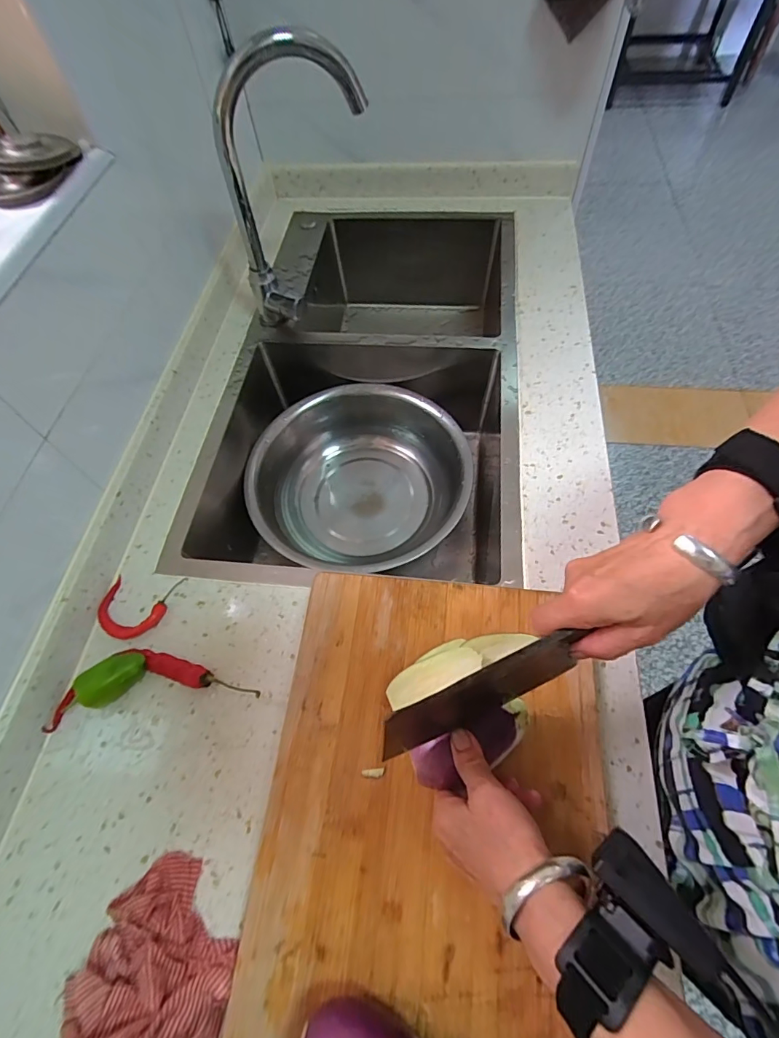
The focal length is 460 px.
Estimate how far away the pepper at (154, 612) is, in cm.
51.2
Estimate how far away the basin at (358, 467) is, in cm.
74.3
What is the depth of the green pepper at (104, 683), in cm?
46.2
